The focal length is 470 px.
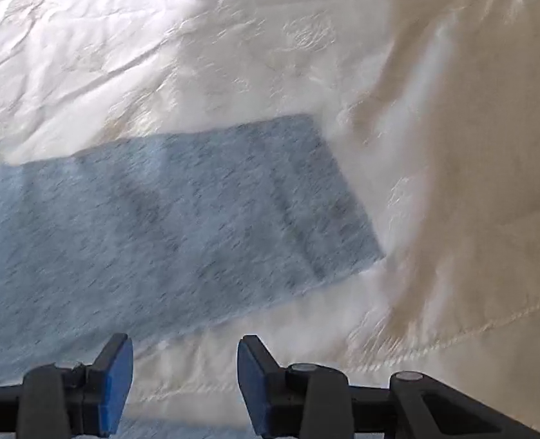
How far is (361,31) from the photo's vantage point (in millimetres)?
438

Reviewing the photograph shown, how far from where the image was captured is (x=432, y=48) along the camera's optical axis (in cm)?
40.3

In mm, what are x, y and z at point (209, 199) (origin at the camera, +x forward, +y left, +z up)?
(340, 43, 14)

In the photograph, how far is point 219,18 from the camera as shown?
444mm

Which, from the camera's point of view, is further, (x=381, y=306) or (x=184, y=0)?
(x=184, y=0)

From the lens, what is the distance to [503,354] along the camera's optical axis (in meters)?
0.277

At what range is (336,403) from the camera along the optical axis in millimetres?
82

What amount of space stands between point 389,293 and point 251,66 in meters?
0.224

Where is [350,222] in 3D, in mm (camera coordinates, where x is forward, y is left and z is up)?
(336, -56, -2)

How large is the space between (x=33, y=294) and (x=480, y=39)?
1.378 ft

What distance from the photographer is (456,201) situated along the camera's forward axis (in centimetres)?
34.7

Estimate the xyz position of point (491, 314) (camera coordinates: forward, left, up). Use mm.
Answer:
(293, -149, -60)

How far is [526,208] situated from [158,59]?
32.7 centimetres

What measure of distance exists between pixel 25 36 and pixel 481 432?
1.644 ft

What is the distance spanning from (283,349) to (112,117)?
0.226 m

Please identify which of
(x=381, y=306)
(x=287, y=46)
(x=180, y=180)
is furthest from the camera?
(x=287, y=46)

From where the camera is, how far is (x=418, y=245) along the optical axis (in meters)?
0.331

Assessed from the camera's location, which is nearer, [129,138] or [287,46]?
[129,138]

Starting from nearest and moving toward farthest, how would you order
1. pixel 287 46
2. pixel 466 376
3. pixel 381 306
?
1. pixel 466 376
2. pixel 381 306
3. pixel 287 46

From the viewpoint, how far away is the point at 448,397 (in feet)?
0.271

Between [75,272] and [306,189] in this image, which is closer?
[75,272]

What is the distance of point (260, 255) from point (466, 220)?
155 mm

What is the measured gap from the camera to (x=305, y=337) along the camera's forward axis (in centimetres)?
29.5
